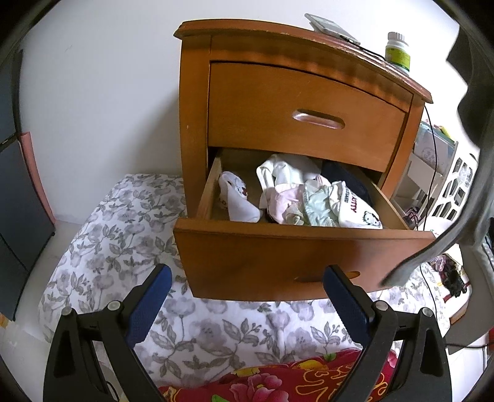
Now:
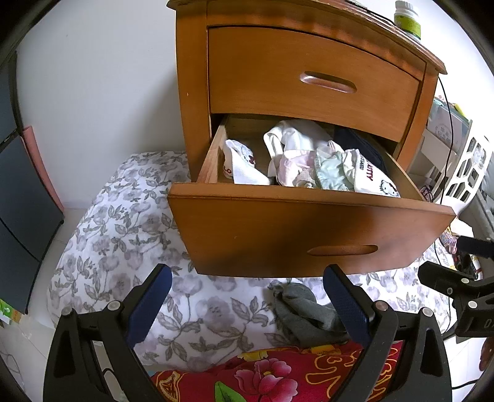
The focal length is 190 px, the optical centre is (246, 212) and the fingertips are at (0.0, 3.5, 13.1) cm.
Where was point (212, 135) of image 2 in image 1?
[208, 167]
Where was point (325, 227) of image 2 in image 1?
[311, 258]
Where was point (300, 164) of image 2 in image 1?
[289, 197]
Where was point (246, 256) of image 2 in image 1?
[239, 283]
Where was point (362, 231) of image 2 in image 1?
[345, 260]
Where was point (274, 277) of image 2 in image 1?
[263, 300]
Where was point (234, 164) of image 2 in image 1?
[229, 198]
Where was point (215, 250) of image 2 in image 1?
[211, 277]
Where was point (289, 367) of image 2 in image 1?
[280, 380]
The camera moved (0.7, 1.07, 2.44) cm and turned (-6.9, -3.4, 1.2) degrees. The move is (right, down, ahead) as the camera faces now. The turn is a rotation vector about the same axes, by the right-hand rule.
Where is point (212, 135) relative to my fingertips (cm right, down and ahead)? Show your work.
Same point in image 1: (208, 167)
Lens distortion: small
Without the rotation = (208, 167) rotated by (6.9, 3.4, -1.2) degrees = (217, 143)
Parallax in y = 143 - 135 = 8 px, too small to triangulate
Estimated depth ≈ 30.6 cm
Right of the camera ≈ -5.9 cm
Down from the camera ≈ -13.3 cm
From the fingertips = (right, down, depth) - fingertips = (-5.9, -13.3, 30.6) - (0.0, 3.5, 13.1) = (-5.9, -16.8, 17.5) cm
Between the fingers? no
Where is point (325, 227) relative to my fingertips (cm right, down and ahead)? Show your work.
Same point in image 1: (311, 258)
Lens distortion: small
Without the rotation = (311, 258) rotated by (6.9, 3.4, -1.2) degrees = (323, 234)
Parallax in y = 234 - 227 = 7 px, too small to triangulate
Estimated depth ≈ 16.7 cm
Right of the camera ≈ 7.4 cm
Down from the camera ≈ 1.4 cm
From the fingertips = (right, down, depth) - fingertips = (7.4, 1.4, 16.7) - (0.0, 3.5, 13.1) = (7.4, -2.1, 3.6) cm
Between the fingers? no
